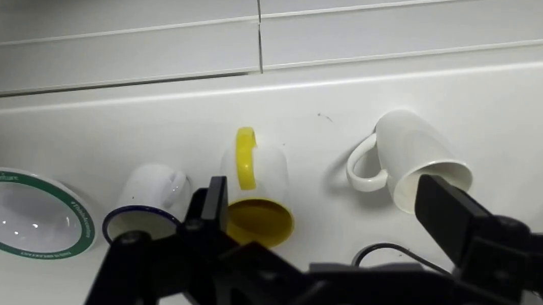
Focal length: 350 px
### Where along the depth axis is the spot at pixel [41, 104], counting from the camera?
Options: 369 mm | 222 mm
369 mm

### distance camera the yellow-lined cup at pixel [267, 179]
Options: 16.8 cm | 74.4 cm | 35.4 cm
35.4 cm

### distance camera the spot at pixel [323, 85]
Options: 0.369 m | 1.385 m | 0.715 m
0.369 m

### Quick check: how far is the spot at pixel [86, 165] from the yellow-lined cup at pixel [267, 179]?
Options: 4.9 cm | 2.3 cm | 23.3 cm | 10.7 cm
23.3 cm

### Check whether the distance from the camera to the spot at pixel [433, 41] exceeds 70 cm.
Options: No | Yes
No

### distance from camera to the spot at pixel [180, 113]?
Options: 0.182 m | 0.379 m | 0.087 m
0.379 m

